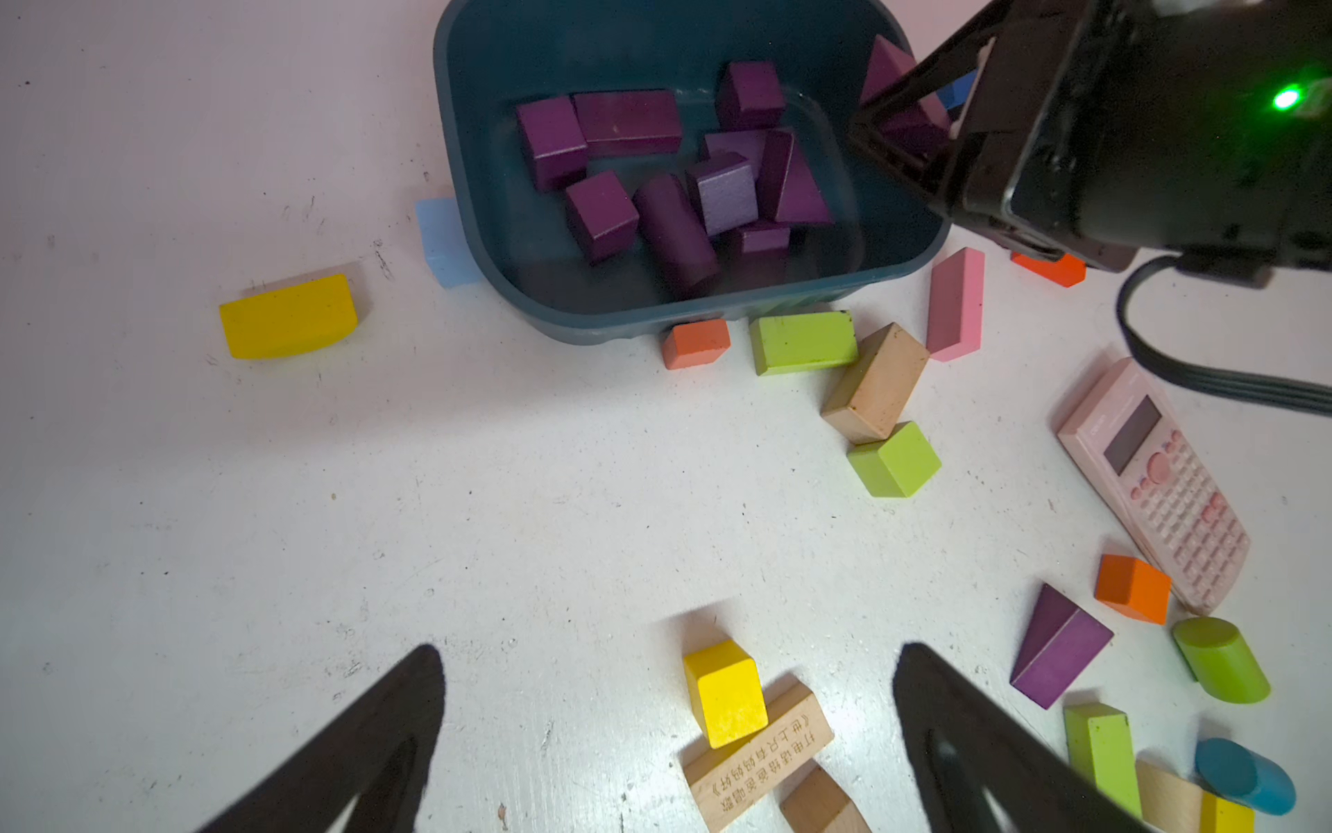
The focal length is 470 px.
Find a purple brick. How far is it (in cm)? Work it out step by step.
Position in the image: (552, 137)
Opposite edges: (524, 150), (583, 136)
Span in the image = √((583 − 524)² + (150 − 136)²) = 61 px
Actual span ≈ 3.0 cm
Distance = focal length × actual span / span in the image = 470 × 3.0 / 61 = 23.1 cm
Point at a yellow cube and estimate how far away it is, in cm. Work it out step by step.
Position in the image: (728, 707)
Opposite edges: (691, 705), (760, 680)
Span in the image = √((760 − 691)² + (705 − 680)²) = 73 px
Actual span ≈ 3.3 cm
Distance = focal length × actual span / span in the image = 470 × 3.3 / 73 = 21.2 cm
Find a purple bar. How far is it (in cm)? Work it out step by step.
Position in the image: (673, 230)
Opposite edges: (651, 248), (700, 224)
Span in the image = √((700 − 651)² + (248 − 224)²) = 55 px
Actual span ≈ 2.8 cm
Distance = focal length × actual span / span in the image = 470 × 2.8 / 55 = 23.9 cm
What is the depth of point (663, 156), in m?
0.279
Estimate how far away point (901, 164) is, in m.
0.191
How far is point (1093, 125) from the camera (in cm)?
13.4
